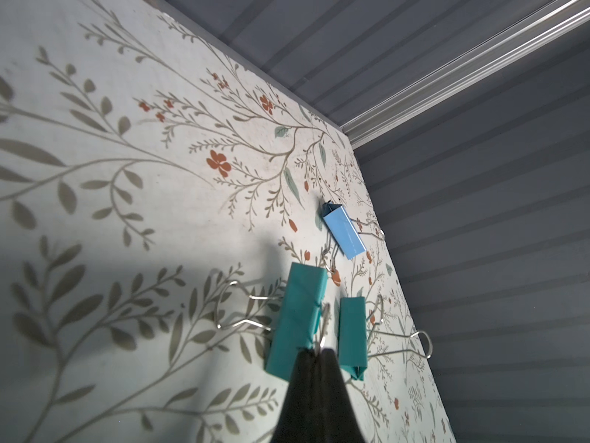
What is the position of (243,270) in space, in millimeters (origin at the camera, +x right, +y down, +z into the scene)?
(-25, 23, 127)

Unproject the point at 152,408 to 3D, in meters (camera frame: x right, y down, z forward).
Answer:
(-0.043, 0.053, 0.079)

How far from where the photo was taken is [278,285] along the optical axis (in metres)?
0.145

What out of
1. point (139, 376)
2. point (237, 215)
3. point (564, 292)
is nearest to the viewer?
point (139, 376)

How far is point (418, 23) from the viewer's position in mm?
272

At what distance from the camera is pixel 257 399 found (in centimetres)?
11.0

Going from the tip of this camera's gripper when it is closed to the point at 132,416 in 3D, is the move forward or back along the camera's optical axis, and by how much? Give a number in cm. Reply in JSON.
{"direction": "back", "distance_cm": 2.0}

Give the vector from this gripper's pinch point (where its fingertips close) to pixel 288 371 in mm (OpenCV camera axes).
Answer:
(-10, 14, 18)

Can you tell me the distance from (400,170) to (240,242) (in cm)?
40.6

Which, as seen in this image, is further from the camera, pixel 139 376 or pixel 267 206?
pixel 267 206

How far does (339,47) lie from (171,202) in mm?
258

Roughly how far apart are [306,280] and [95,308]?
8.0 cm

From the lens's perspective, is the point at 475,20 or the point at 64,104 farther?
the point at 475,20

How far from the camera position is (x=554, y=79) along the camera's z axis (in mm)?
335

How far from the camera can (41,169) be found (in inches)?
3.03

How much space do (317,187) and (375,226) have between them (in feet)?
0.558

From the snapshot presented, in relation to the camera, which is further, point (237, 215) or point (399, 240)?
point (399, 240)

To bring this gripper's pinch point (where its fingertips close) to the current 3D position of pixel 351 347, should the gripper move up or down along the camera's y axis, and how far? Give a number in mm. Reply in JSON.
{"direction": "down", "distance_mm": 35}

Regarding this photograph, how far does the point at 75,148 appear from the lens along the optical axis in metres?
0.085

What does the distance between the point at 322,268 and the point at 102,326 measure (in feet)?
0.281

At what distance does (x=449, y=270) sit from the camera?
42.3 cm

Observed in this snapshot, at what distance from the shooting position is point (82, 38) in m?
0.099

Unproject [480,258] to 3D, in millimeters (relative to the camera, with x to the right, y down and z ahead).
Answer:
(314, 58, 398)

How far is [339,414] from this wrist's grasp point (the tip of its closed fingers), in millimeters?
33

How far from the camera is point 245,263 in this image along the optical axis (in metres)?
0.130

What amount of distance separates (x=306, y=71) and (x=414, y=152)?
25.7cm

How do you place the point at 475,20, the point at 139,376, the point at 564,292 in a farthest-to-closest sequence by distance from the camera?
1. the point at 564,292
2. the point at 475,20
3. the point at 139,376
